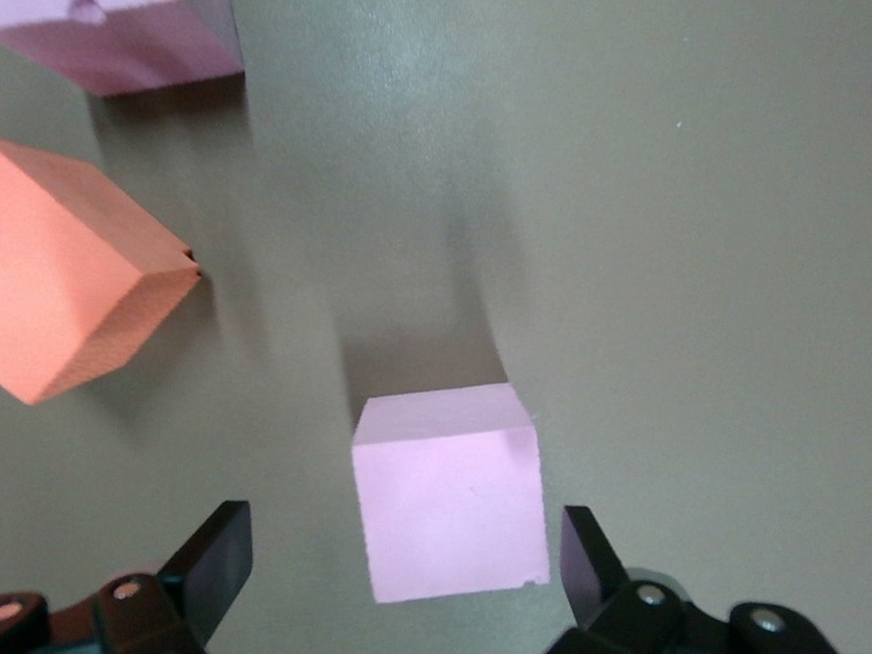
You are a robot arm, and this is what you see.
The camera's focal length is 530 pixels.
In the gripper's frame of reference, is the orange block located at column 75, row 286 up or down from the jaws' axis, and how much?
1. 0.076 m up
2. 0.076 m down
1. 0.076 m up

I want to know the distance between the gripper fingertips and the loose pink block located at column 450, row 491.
0.022 m.

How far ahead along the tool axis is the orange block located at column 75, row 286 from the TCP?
0.006 m.

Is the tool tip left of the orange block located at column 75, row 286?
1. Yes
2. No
2. No

